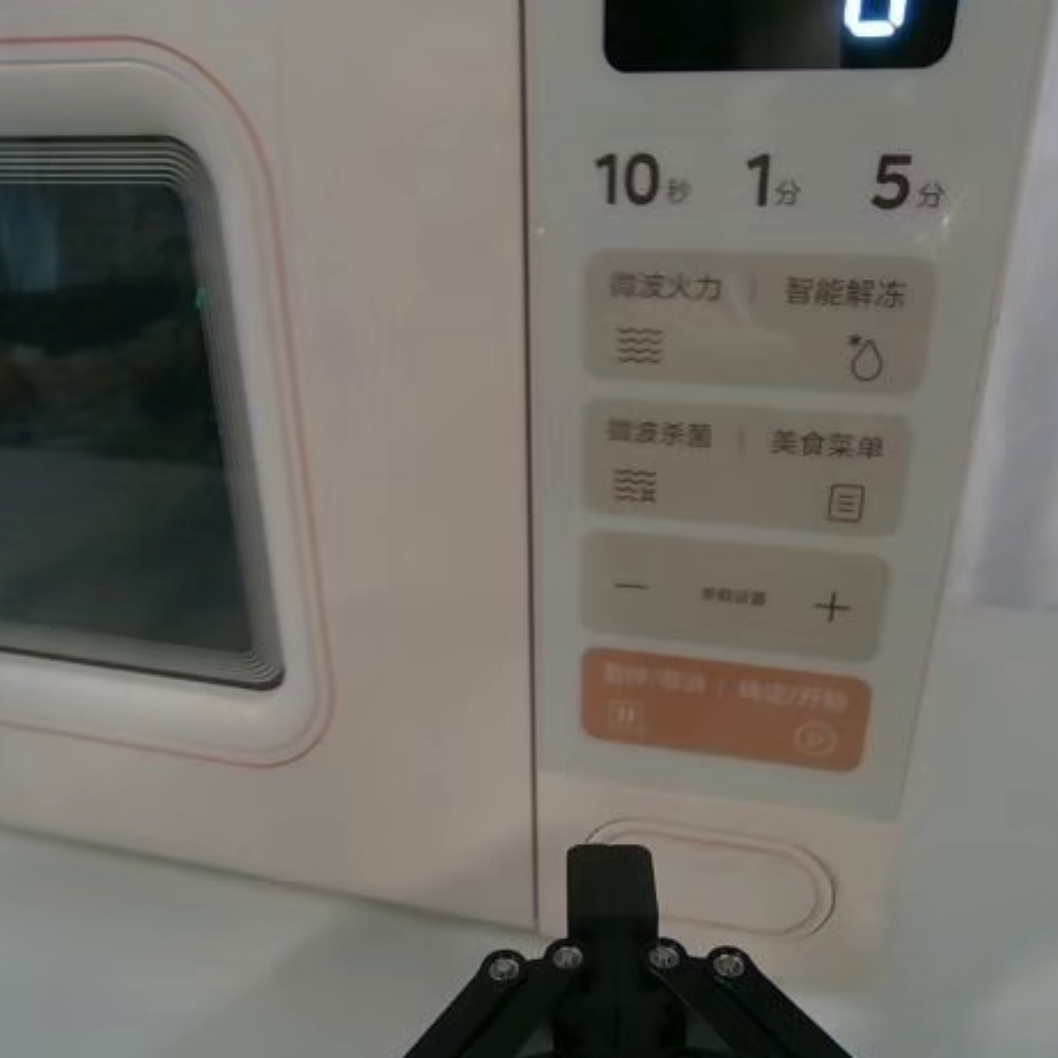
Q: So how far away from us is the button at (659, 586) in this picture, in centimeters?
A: 17.9
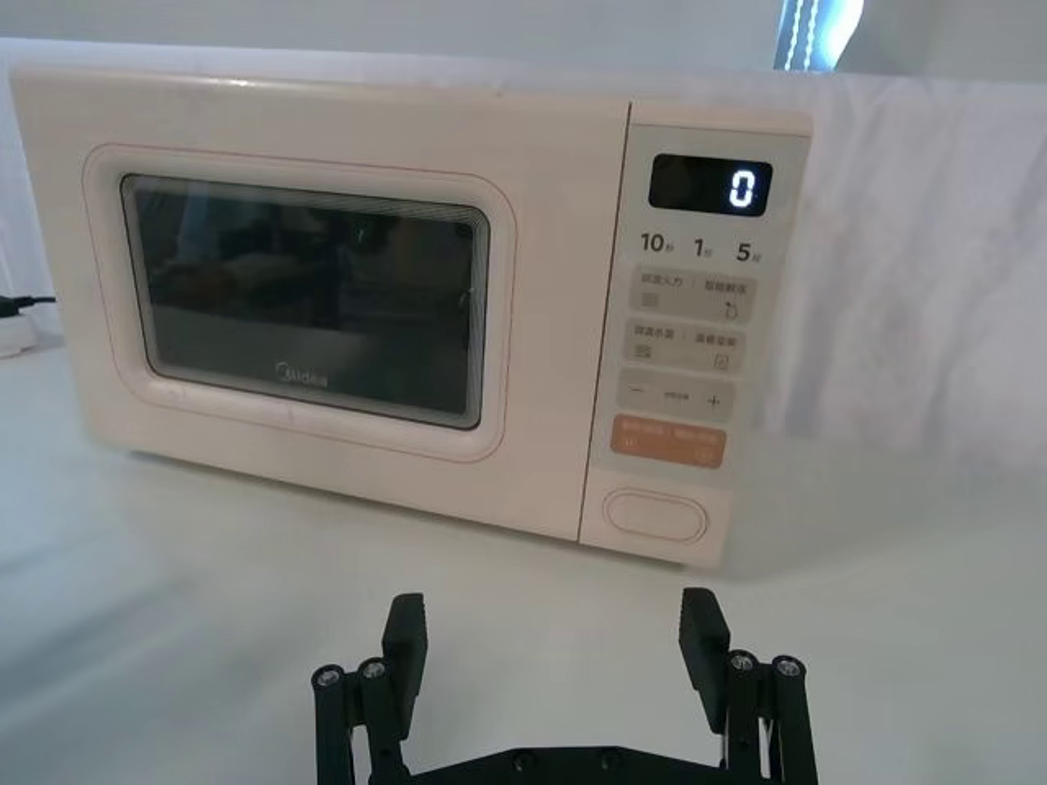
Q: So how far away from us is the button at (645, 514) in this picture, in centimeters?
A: 35.9
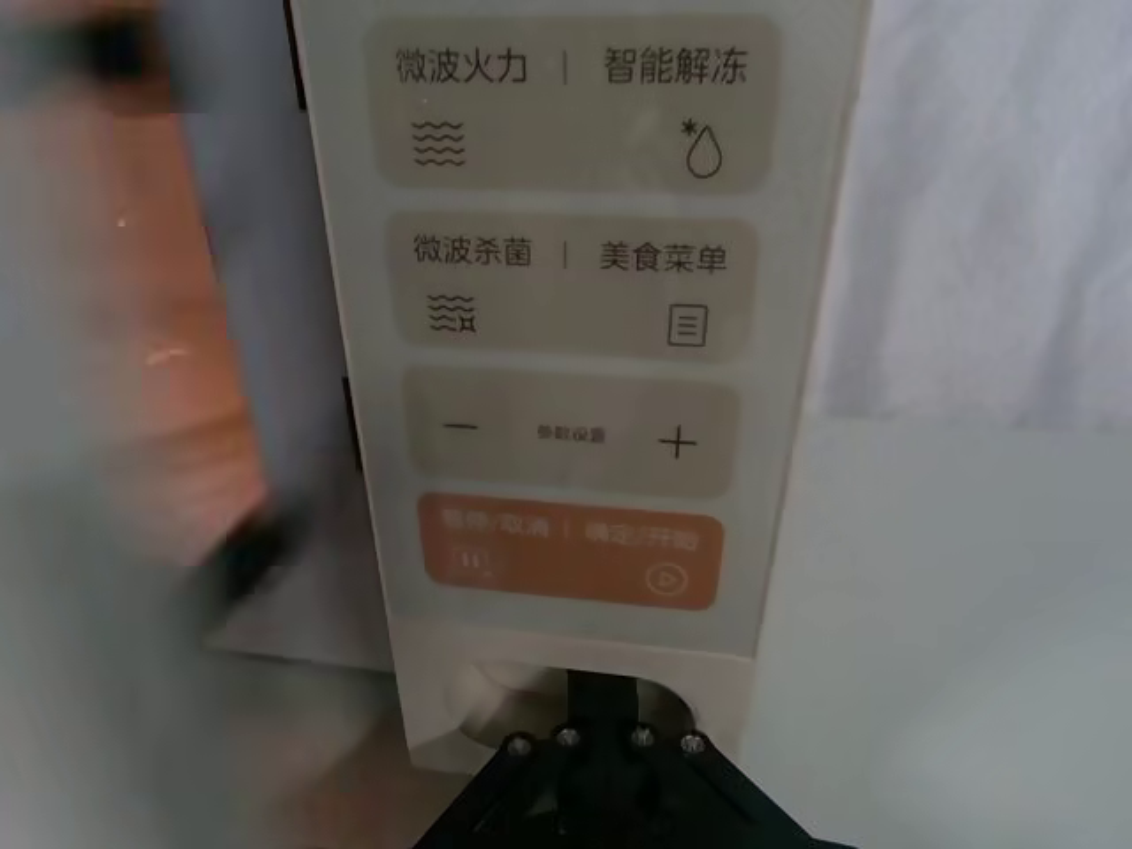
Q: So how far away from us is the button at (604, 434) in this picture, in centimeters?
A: 12.2
